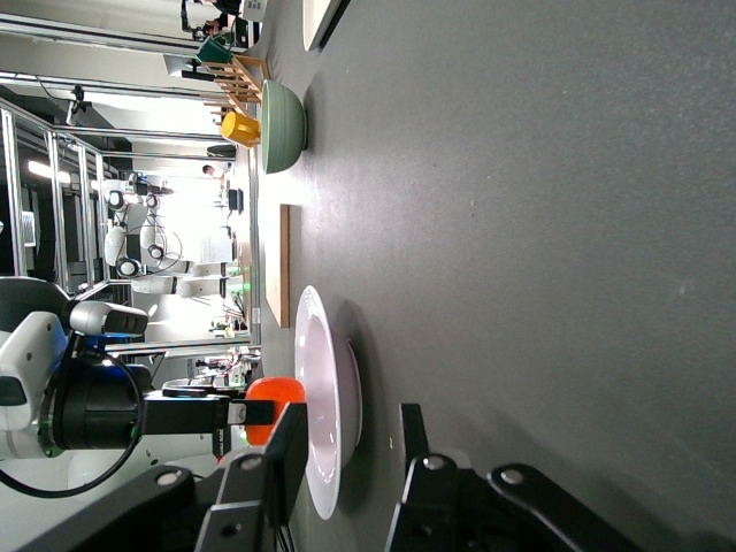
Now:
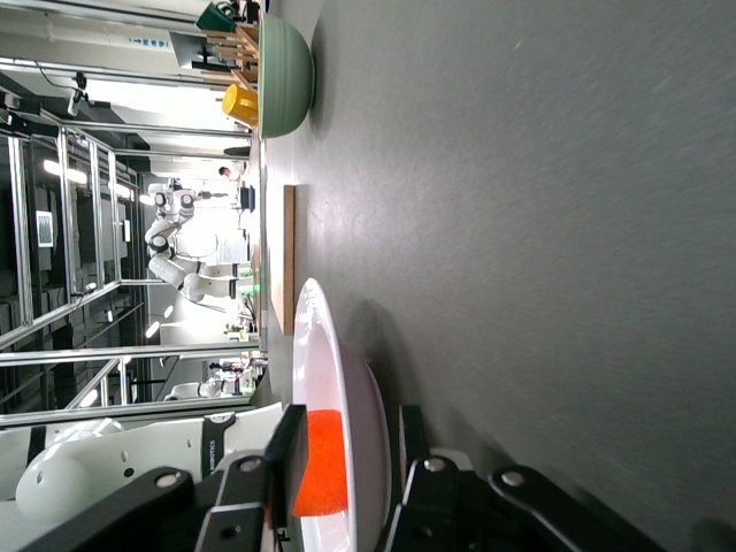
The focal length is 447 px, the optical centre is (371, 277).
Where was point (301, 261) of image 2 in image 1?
[296, 267]
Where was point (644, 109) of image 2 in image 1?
[445, 227]
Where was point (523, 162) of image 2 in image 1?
[415, 235]
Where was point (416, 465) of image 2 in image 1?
on the gripper
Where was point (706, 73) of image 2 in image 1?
[456, 221]
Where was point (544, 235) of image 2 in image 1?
[421, 269]
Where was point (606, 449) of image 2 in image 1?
[438, 357]
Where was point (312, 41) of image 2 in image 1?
[304, 99]
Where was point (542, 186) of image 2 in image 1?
[420, 248]
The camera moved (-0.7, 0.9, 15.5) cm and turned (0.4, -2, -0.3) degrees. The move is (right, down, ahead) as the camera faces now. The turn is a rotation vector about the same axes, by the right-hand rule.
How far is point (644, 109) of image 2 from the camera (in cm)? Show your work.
Match in image 1: (445, 227)
Lens distortion: small
Without the rotation = (445, 227) rotated by (-0.4, 2, 0.3) degrees = (461, 230)
Parallax in x = 461 - 644 = -183 px
Pixels from centre = 461 - 371 = 90 px
Depth = (focal length · move right - pixels from centre · move ahead) / parallax = (447 · (-0.7) - 90 · 15.5) / (-183) = (-312.9 - 1395) / (-183) = -1707.9 / (-183) = 9.3 cm
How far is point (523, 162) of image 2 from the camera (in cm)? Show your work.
Match in image 1: (415, 235)
Lens distortion: small
Without the rotation = (415, 235) rotated by (-0.4, 2, 0.3) degrees = (431, 238)
Parallax in x = 431 - 523 = -92 px
Pixels from centre = 431 - 371 = 60 px
Depth = (focal length · move right - pixels from centre · move ahead) / parallax = (447 · (-0.7) - 60 · 15.5) / (-92) = (-312.9 - 930) / (-92) = -1242.9 / (-92) = 13.5 cm
